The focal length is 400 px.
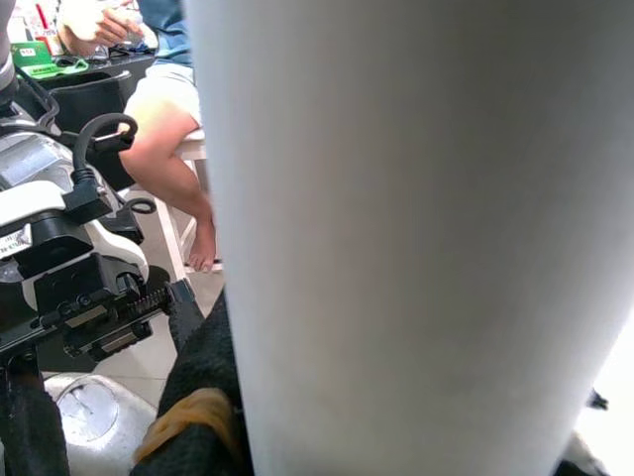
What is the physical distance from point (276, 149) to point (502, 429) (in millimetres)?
53

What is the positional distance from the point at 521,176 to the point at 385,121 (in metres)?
0.016

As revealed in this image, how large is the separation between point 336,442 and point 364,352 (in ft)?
0.060

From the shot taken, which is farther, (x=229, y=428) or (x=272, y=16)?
(x=229, y=428)

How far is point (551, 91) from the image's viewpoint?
0.131 feet

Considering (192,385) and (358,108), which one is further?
(192,385)

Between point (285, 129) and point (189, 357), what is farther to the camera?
point (189, 357)

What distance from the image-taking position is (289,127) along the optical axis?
4.6cm

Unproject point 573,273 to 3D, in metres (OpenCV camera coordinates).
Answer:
(0.031, 0.005, 0.049)

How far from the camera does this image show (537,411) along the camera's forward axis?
59 mm

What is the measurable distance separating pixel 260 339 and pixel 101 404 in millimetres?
361

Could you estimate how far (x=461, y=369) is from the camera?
0.054 meters

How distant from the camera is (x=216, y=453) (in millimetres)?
62

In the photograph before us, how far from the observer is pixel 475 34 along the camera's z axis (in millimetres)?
38

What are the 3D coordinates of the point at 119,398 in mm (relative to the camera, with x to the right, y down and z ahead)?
(-179, 148, 361)

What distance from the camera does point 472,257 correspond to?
0.155 feet

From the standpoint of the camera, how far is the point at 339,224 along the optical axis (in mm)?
48

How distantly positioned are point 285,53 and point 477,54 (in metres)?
0.019

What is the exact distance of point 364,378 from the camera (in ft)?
0.186

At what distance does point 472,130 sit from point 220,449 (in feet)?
0.191

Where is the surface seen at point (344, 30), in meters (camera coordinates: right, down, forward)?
(0.003, -0.020, 0.040)
